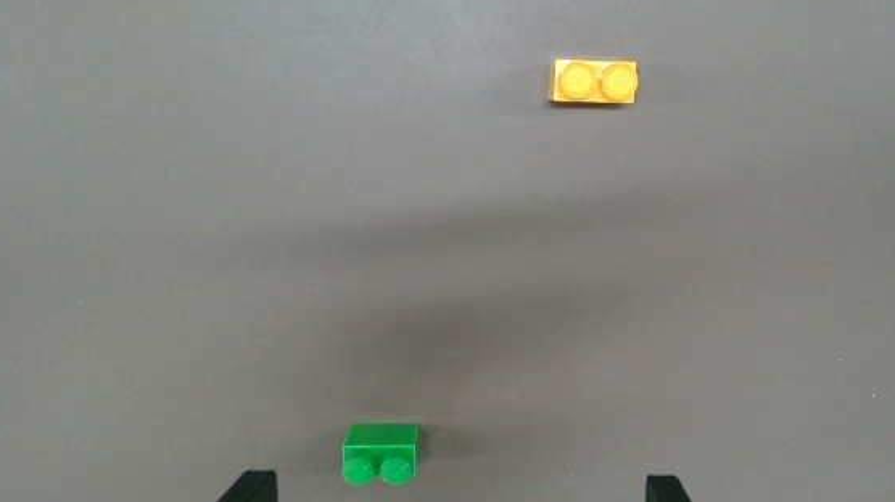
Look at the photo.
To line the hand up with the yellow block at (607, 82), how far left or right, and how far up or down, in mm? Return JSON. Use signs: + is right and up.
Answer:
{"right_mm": 86, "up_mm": 160}
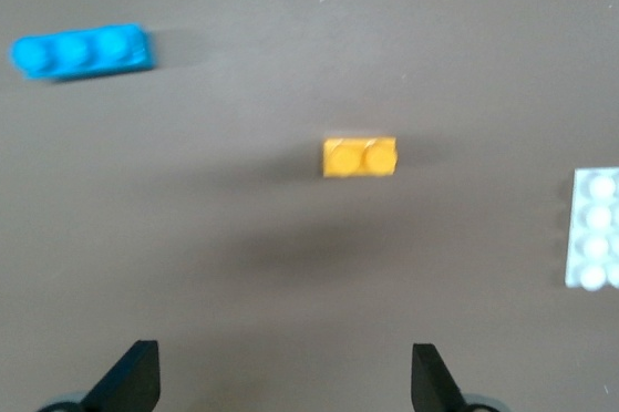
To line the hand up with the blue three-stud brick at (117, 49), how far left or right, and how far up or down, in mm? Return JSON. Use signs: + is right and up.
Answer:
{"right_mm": -143, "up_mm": 156}
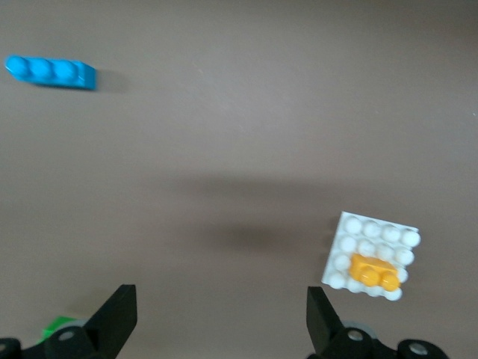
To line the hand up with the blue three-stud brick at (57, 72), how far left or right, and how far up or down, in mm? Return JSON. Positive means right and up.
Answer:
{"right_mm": -236, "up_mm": 189}
